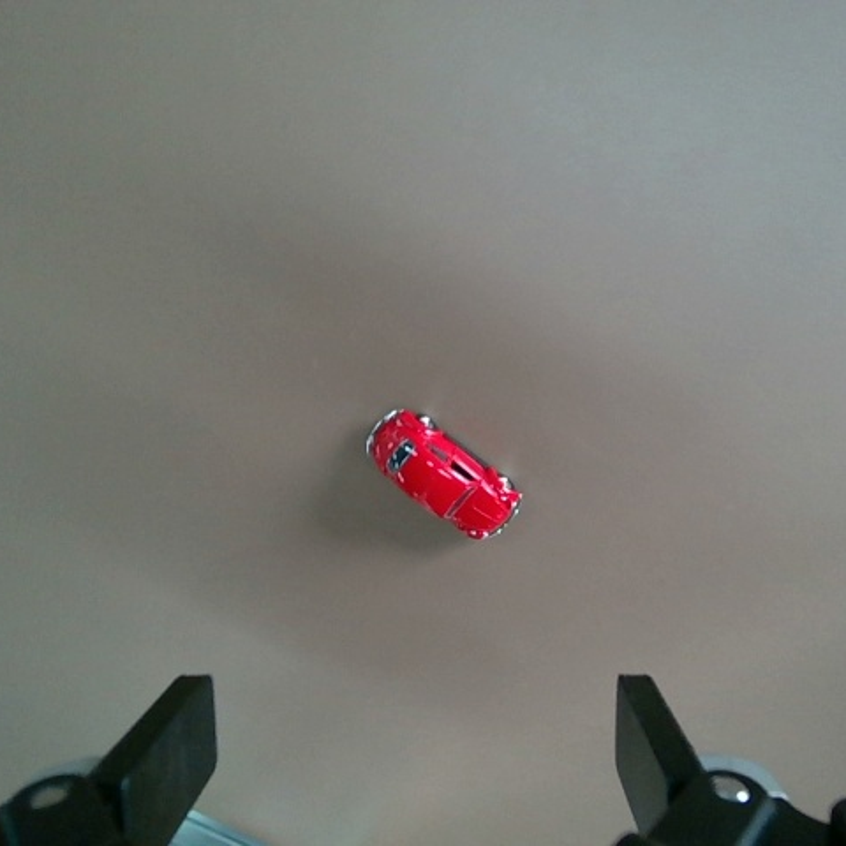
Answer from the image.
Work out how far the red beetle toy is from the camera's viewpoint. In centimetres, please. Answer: about 43.9 centimetres
